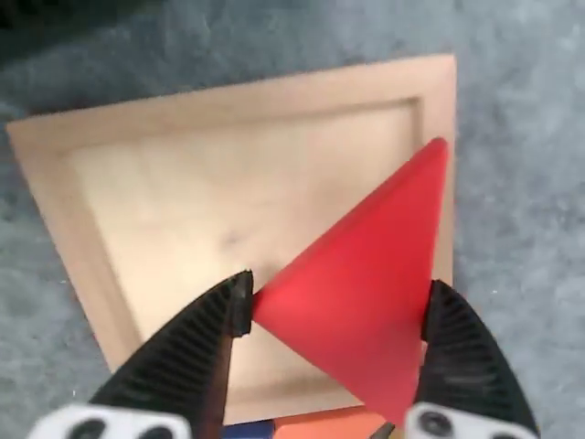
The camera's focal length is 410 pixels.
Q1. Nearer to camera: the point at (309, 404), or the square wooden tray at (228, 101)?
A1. The square wooden tray at (228, 101)

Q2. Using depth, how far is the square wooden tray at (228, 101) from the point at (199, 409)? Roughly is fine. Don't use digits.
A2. Nine centimetres

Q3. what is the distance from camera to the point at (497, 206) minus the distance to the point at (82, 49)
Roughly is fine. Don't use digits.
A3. Four centimetres

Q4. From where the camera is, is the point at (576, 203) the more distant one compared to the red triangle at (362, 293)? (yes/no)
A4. Yes

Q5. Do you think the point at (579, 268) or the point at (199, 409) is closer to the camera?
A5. The point at (199, 409)

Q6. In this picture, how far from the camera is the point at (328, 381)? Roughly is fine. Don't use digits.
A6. Eighteen centimetres

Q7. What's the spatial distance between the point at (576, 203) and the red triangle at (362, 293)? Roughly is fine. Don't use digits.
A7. Eleven centimetres

